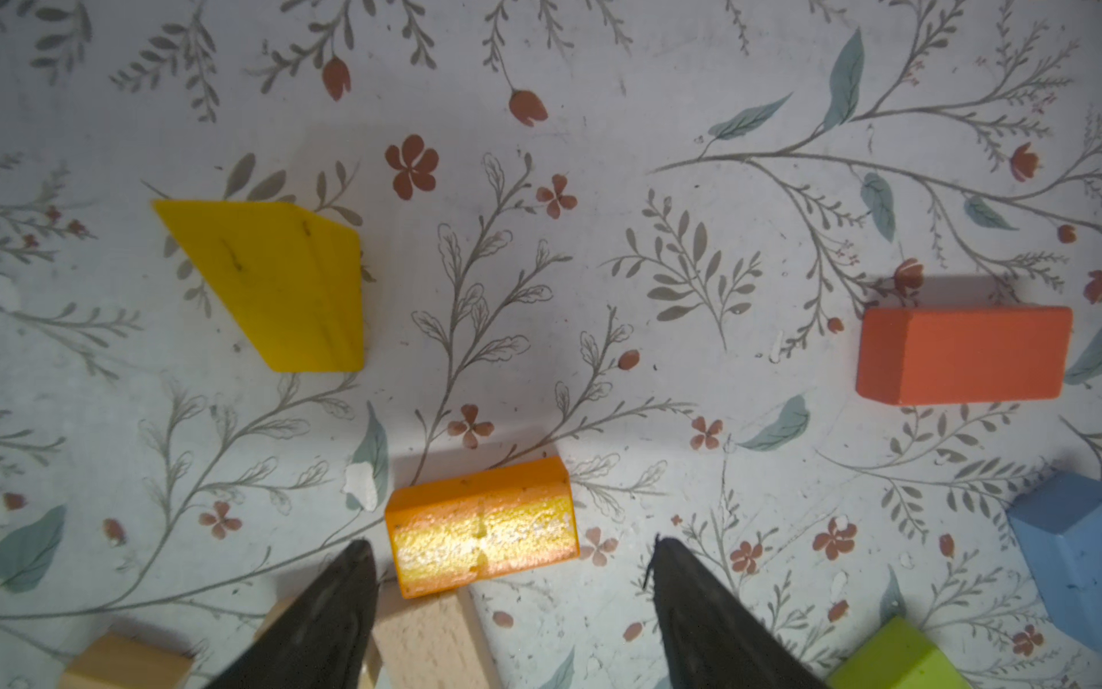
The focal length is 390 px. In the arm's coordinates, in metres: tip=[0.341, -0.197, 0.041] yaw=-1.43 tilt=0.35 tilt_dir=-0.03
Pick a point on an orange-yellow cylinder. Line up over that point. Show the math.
Orange-yellow cylinder: at (482, 529)
Where the gripper would land: (510, 503)
Gap right in the image: about -0.009 m
Gap up in the image: about -0.008 m
Image right, in the arm's axes = (cos(yaw), sin(yaw)) = (cos(-1.43), sin(-1.43)) = (0.140, -0.990)
Image up, in the arm's axes = (-sin(yaw), cos(yaw)) = (0.990, 0.140)
Move = gap right * image right + gap up * image up = -0.009 * (0.140, -0.990) + (-0.008) * (0.990, 0.140) = (-0.009, 0.008) m
New position = tip + move = (0.341, -0.197) + (-0.009, 0.008) = (0.332, -0.189) m
Distance to move = sqrt((-0.009)^2 + 0.008^2) = 0.012 m
Already lined up (within 0.02 m)? 0.012 < 0.02, so yes
